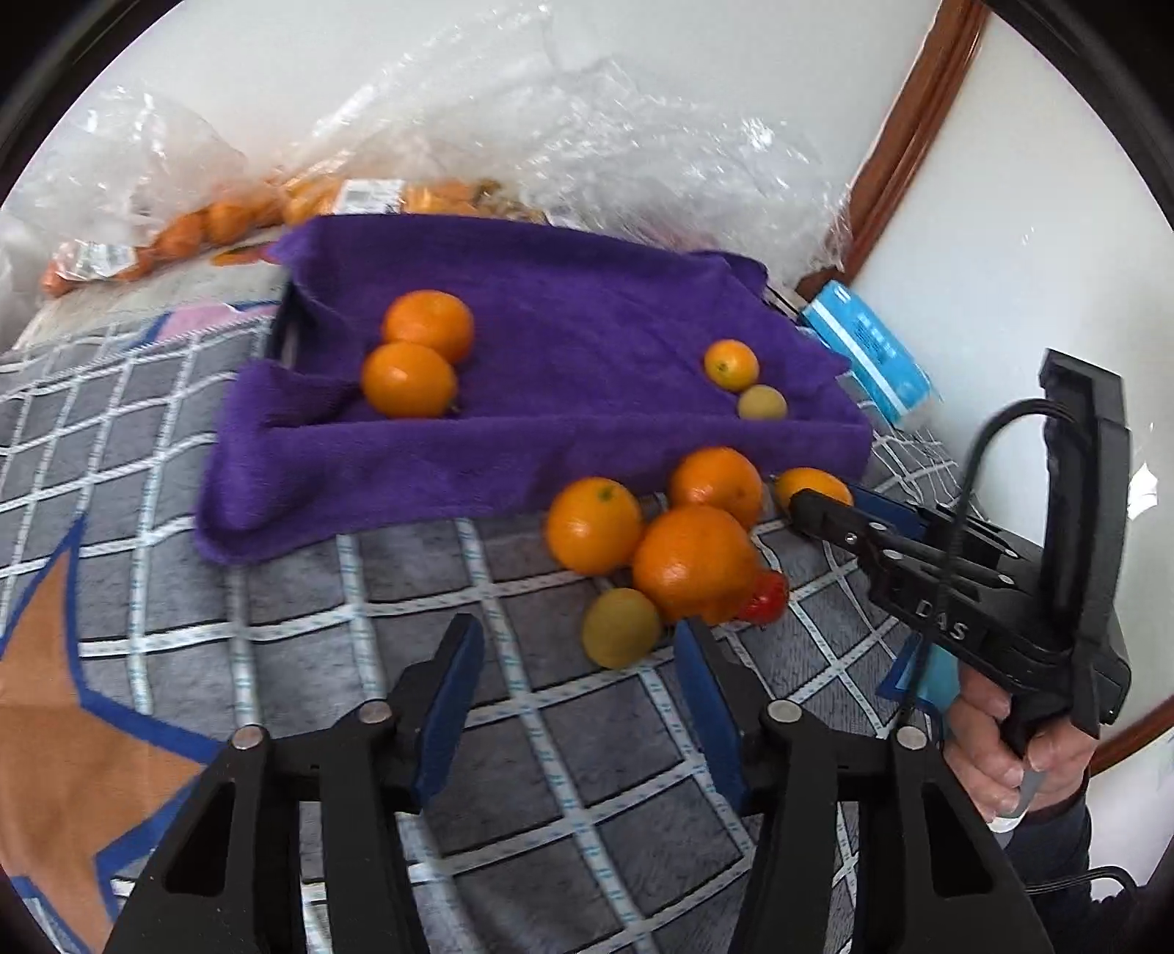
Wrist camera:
On screen, relative to the small yellow-green fruit seen at (623, 628), is the purple towel seen at (557, 345) up or down? -> up
To be placed on the purple towel seen at (557, 345), does the small red fruit seen at (767, 596) have to go down or up in the frame? -> up
The small red fruit seen at (767, 596) is the destination. Which way should the purple towel seen at (557, 345) be pushed: left or right? -> right
With respect to the camera, is the small yellow-green fruit seen at (623, 628) moved farther or closer when it's brought to the purple towel seen at (557, 345)? -> farther
From where the camera sits, is the purple towel seen at (557, 345) farther or closer than the small red fruit seen at (767, 596)? -> farther
From what you can see, is the small yellow-green fruit seen at (623, 628) too wide to fit between fingers opened to 0.04 metres? -> no
